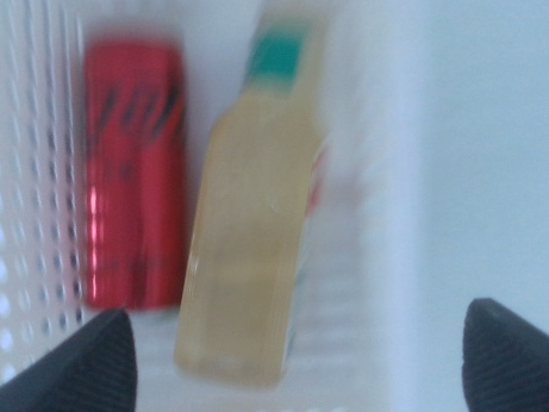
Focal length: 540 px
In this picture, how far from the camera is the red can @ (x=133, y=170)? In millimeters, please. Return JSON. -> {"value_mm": 254}
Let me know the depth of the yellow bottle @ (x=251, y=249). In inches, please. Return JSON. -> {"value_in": 9}
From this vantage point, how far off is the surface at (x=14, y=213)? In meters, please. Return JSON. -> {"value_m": 0.26}
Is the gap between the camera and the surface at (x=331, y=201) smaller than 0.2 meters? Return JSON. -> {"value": false}
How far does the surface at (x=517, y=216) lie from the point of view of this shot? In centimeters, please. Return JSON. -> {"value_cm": 31}
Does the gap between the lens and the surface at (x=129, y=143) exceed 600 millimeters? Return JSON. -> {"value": false}
